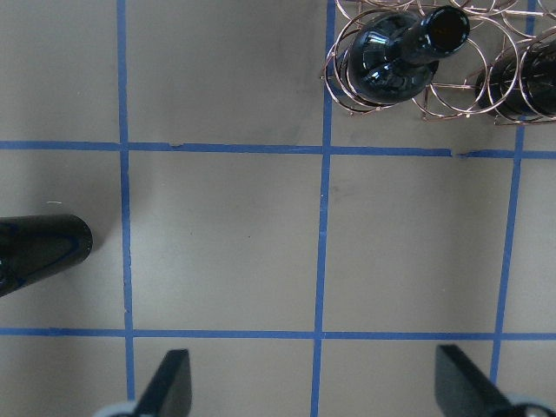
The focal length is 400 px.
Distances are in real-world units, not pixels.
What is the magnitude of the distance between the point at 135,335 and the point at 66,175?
0.220 metres

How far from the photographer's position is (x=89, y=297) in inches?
20.07

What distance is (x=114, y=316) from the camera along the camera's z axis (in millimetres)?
514

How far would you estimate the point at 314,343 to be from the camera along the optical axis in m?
0.525

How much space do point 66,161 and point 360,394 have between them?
48.1cm

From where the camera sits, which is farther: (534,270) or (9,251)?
(534,270)

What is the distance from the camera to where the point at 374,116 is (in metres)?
0.484

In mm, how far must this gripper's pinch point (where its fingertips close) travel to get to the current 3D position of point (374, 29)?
256

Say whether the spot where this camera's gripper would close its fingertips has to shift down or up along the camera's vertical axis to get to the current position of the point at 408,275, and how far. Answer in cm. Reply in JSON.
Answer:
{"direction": "down", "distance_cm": 3.0}

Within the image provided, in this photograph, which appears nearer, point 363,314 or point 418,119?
point 418,119

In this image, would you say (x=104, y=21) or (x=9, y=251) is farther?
(x=104, y=21)

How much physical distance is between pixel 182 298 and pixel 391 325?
272mm

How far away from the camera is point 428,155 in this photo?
49.2cm

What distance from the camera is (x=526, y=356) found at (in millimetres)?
534

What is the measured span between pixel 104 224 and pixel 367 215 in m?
0.326

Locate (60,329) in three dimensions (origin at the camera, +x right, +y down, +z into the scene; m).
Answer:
(-0.287, 0.160, 0.515)

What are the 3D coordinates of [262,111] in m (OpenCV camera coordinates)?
(-0.024, -0.113, 0.480)

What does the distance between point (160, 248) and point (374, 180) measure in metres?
0.280

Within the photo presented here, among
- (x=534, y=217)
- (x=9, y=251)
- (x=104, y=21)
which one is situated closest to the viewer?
(x=9, y=251)

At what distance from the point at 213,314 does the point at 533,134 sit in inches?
18.07

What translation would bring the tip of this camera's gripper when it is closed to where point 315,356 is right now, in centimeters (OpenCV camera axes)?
(3.2, 13.9, 36.9)

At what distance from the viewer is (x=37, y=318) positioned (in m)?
0.512

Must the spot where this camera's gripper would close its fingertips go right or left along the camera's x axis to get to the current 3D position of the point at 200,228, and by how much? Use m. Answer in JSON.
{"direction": "left", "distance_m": 0.114}

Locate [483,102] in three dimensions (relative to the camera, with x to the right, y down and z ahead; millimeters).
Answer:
(228, -118, 456)

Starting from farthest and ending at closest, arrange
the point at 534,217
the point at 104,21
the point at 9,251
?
the point at 534,217, the point at 104,21, the point at 9,251

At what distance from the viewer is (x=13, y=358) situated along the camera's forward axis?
520 mm

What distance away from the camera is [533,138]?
492 mm
